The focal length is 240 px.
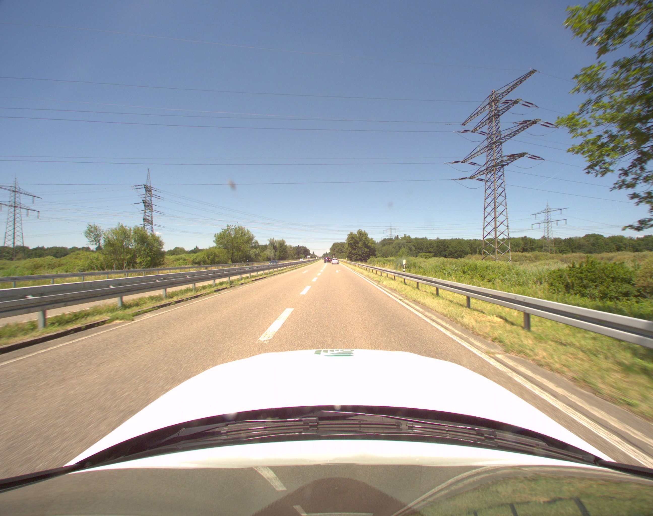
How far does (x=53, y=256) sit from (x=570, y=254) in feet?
432

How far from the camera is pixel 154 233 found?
3748 centimetres

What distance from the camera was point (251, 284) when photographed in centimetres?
1513

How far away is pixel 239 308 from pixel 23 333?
14.2ft

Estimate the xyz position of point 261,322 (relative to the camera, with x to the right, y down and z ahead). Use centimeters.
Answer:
(-168, 157, 589)

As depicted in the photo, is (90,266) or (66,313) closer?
(66,313)

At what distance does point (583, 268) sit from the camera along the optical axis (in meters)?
17.3

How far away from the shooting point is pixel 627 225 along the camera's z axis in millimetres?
6160

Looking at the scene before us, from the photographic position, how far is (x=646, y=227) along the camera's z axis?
5.61 m

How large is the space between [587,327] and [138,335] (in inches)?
307

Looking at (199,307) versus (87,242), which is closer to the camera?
(199,307)

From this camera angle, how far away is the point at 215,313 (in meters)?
7.02

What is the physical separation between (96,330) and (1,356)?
1.42 metres

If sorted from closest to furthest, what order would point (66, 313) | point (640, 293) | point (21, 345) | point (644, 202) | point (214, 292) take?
1. point (21, 345)
2. point (644, 202)
3. point (66, 313)
4. point (214, 292)
5. point (640, 293)

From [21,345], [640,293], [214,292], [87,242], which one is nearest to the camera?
[21,345]

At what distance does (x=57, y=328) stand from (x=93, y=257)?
135ft

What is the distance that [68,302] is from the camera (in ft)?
19.1

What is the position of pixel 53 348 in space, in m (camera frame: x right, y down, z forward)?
(-4.99, 1.63, 4.39)

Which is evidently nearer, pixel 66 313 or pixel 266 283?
pixel 66 313

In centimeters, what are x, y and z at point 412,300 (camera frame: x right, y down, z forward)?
(285, 153, 853)

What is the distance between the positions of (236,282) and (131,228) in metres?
31.9

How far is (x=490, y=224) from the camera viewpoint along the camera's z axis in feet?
107

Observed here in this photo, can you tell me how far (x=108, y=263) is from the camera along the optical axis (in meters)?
35.7
